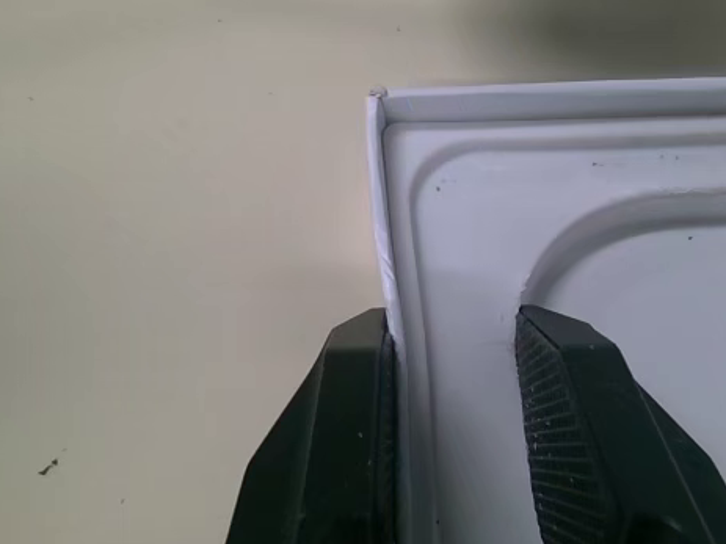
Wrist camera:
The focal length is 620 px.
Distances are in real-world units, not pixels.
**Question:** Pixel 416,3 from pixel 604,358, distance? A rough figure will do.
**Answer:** Around 0.11 meters

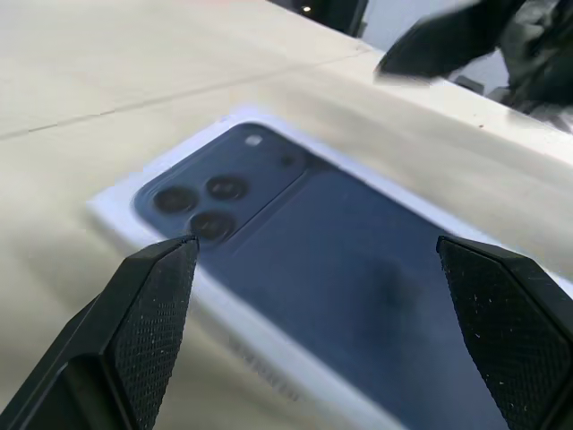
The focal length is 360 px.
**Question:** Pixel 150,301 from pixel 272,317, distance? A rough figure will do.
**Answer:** Around 0.06 meters

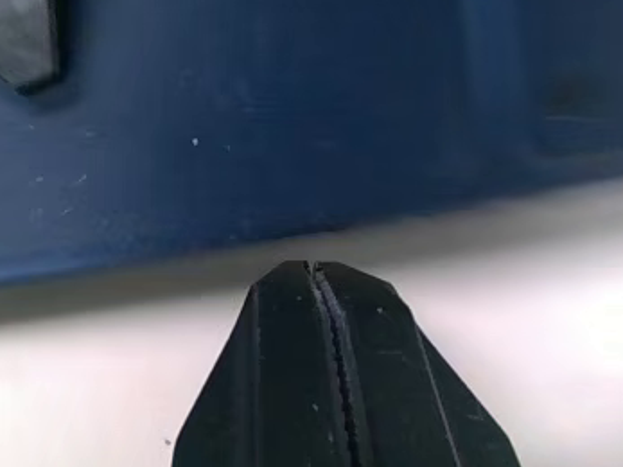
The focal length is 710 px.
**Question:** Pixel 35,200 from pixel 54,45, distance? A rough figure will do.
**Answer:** Around 0.02 meters

